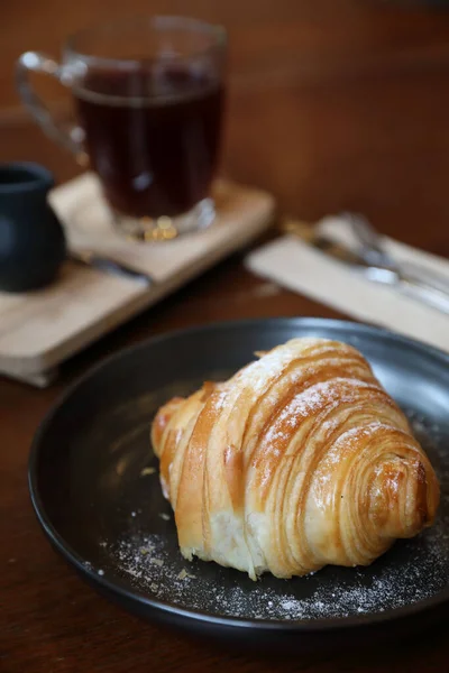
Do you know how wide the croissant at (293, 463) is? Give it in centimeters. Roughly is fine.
around 10 cm
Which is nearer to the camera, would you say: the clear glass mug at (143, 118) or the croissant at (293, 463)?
the croissant
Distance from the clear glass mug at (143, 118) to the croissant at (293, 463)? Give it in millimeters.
around 278 mm
